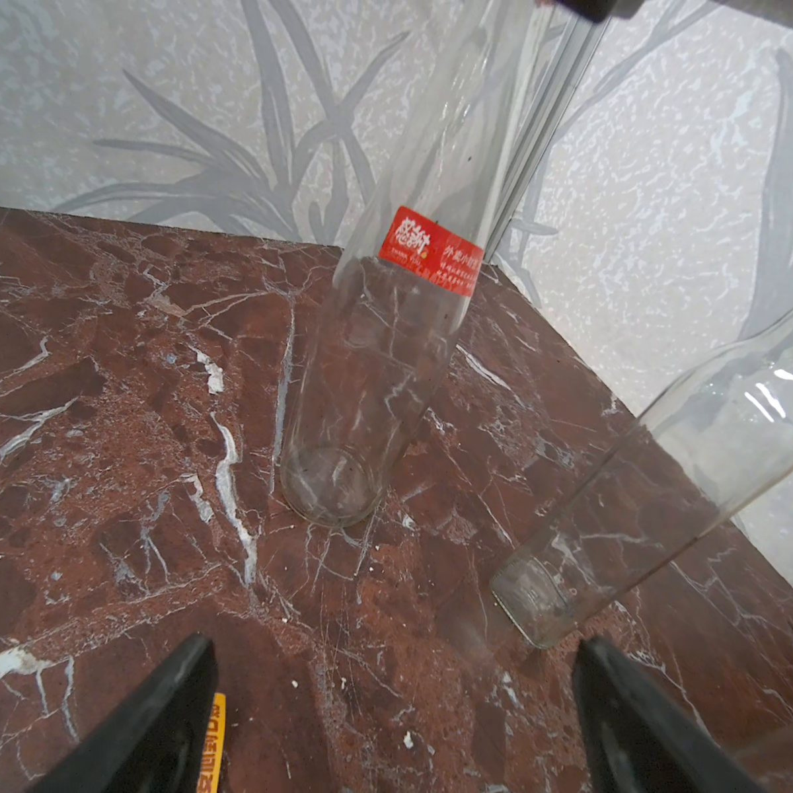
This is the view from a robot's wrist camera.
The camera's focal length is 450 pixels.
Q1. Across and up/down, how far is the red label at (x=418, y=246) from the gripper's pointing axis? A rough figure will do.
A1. 0.01 m to the right, 0.06 m up

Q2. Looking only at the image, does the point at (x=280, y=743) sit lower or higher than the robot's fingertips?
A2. lower

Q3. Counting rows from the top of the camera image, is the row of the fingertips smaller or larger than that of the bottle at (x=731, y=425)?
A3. larger

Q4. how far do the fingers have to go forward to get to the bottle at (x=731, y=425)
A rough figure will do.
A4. 0.10 m

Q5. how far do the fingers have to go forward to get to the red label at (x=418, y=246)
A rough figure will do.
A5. 0.13 m

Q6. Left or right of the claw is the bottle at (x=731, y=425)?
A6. right

